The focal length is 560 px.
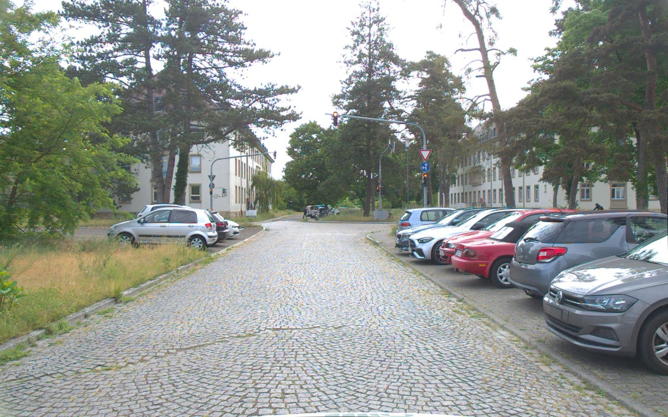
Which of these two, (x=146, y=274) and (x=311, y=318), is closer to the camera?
(x=311, y=318)

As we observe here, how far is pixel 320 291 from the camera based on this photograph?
10.3 meters

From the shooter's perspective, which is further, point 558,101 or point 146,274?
point 558,101

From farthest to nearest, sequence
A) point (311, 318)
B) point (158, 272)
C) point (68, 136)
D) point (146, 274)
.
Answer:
point (68, 136)
point (158, 272)
point (146, 274)
point (311, 318)

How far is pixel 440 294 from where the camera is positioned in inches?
411

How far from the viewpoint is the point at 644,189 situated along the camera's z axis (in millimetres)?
33065

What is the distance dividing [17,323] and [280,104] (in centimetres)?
3703

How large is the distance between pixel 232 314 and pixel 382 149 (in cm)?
5103

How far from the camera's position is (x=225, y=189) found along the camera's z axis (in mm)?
59465

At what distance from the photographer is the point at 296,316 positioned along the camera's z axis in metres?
7.93

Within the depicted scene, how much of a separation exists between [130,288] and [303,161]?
65377 mm

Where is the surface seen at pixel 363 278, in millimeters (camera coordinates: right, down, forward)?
(542, 1556, 12544)

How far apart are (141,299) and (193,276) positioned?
3157 mm

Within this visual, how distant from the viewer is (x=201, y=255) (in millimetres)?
17676

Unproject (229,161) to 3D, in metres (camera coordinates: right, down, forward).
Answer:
(-13.44, -5.05, 68.49)

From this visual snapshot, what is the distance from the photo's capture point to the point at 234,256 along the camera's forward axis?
60.9 ft

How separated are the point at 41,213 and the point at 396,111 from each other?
147ft

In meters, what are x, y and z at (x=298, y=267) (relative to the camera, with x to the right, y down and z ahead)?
(-1.03, 1.51, 14.25)

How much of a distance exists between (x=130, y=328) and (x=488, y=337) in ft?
15.3

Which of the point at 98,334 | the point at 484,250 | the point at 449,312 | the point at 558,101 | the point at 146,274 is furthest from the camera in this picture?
the point at 558,101

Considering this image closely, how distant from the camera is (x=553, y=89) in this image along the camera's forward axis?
2115 centimetres

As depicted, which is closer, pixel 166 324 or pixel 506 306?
pixel 166 324

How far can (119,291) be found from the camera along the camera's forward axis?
9.76 meters
